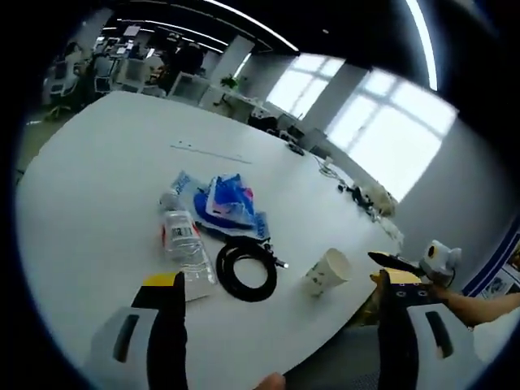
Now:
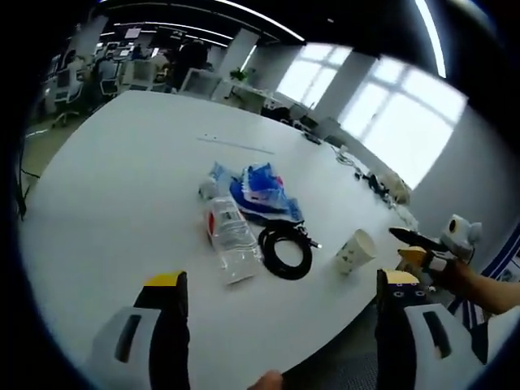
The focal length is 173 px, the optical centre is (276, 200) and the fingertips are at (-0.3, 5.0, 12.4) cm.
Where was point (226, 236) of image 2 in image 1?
[175, 254]
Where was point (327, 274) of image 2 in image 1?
[294, 296]
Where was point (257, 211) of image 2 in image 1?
[220, 226]
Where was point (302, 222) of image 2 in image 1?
[268, 239]
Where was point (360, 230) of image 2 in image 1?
[333, 249]
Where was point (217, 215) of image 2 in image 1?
[168, 231]
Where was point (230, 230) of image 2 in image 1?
[180, 247]
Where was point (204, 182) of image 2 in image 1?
[166, 192]
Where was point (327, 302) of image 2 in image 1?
[294, 325]
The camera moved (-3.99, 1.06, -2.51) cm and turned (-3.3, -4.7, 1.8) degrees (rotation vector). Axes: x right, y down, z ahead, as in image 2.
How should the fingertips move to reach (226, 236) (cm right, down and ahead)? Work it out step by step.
In image 1: (175, 254)
Lens distortion: too large to triangulate
Depth by eye: about 21.9 cm
Right of the camera: about -6.6 cm
Down from the camera: about 4.8 cm
From the fingertips = (right, down, depth) - fingertips = (-6.6, 4.8, 21.9) - (-0.3, 5.0, 12.4) = (-6.3, -0.2, 9.5) cm
If I closed now, would that point be between the fingertips? no
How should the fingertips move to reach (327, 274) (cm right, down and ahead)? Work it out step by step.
In image 1: (294, 296)
Lens distortion: too large to triangulate
Depth by eye: about 30.6 cm
Right of the camera: about 9.9 cm
Down from the camera: about 14.5 cm
From the fingertips = (right, down, depth) - fingertips = (9.9, 14.5, 30.6) - (-0.3, 5.0, 12.4) = (10.2, 9.5, 18.2) cm
If I closed now, would that point be between the fingertips? no
